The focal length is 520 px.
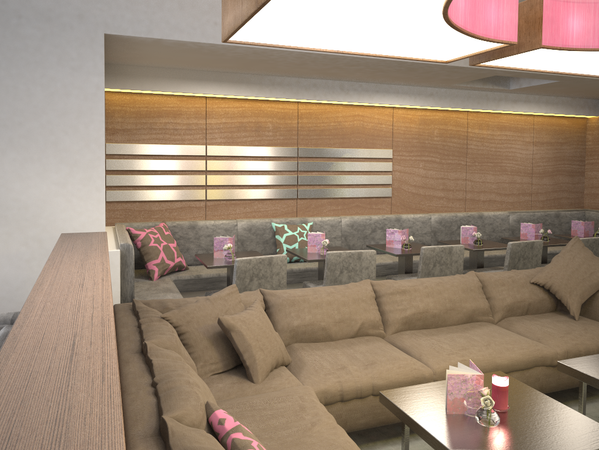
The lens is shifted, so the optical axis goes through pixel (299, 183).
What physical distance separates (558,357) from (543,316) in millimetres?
560

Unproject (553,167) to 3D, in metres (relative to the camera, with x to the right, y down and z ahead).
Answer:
(3.10, -0.20, 6.30)

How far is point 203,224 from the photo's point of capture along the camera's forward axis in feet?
15.2

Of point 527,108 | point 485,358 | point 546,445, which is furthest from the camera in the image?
point 527,108

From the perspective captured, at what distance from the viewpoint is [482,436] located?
1867 millimetres

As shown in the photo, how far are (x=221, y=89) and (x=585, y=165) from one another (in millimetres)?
4710

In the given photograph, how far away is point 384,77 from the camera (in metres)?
4.79

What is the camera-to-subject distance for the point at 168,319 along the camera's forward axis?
95.3 inches

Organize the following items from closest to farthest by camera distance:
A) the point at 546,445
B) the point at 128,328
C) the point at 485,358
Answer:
the point at 546,445, the point at 128,328, the point at 485,358

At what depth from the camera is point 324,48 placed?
2.34m

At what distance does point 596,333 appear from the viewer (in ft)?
10.1

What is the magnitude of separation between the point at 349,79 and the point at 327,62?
84 cm

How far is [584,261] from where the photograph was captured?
11.1 ft

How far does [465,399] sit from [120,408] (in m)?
1.62

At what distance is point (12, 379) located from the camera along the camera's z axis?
0.91 metres

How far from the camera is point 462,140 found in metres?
5.80

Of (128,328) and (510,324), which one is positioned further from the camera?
(510,324)

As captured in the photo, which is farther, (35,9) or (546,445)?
(35,9)

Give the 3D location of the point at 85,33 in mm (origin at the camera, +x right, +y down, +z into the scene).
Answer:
(-1320, -925, 3183)

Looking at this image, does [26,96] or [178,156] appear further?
[178,156]

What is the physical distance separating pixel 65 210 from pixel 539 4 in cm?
281

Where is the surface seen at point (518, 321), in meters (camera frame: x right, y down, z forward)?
(1.38, 0.86, 3.26)

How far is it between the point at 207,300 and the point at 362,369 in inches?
32.8
